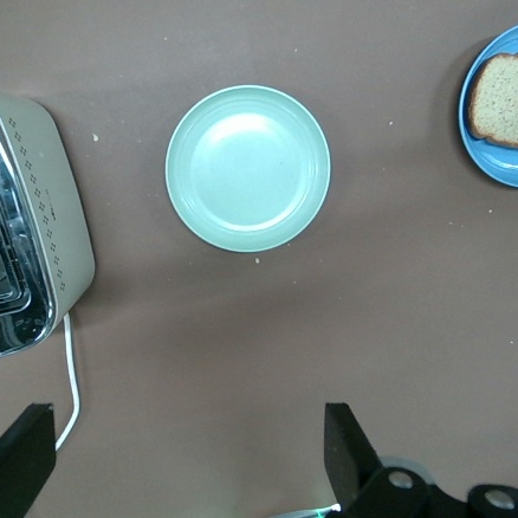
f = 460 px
Q: How far off is the blue plate at pixel (248, 151) from the hand's fingertips (mm)? Roughly is fine. Just the number.
A: 436
